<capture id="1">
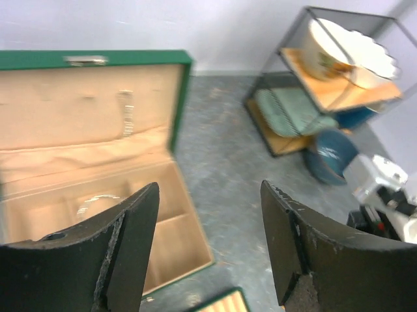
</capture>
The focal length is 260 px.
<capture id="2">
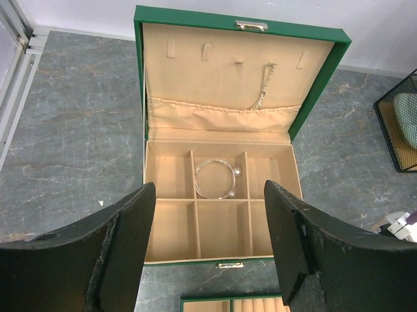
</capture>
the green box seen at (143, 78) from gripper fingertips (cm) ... 19.5
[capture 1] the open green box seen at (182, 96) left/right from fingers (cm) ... left 3.8
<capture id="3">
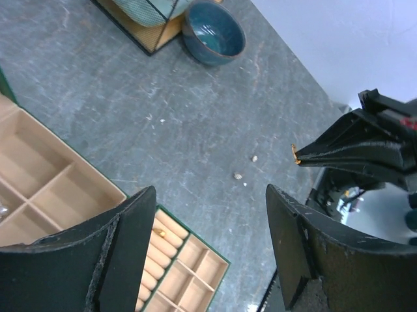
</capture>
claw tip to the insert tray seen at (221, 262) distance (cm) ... 31.7
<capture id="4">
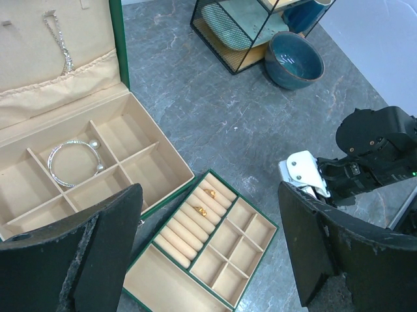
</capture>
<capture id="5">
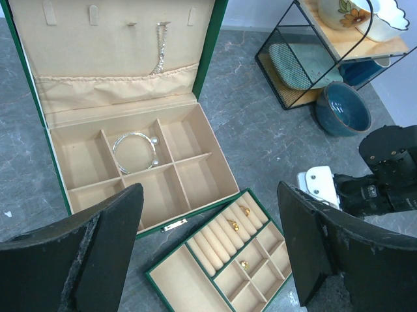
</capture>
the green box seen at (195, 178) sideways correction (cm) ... left 2.6
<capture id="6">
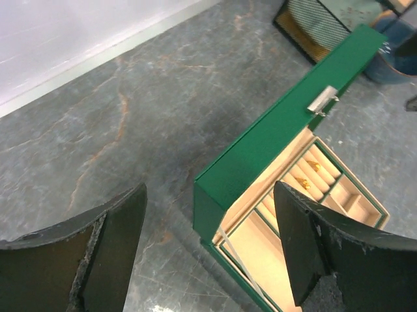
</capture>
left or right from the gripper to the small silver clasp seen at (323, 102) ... right
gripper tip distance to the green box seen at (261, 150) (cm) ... 4.9
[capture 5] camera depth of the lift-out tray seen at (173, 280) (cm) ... 35.8
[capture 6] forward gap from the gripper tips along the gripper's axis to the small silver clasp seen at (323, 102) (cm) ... 7.3
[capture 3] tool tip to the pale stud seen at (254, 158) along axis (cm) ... 26.5
